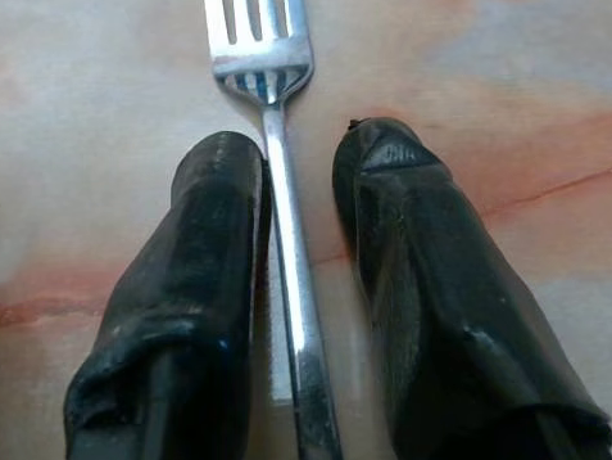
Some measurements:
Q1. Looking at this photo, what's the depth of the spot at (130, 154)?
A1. approx. 109 mm

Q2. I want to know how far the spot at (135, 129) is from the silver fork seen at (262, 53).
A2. approx. 33 mm

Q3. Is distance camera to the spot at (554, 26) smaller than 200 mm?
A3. yes

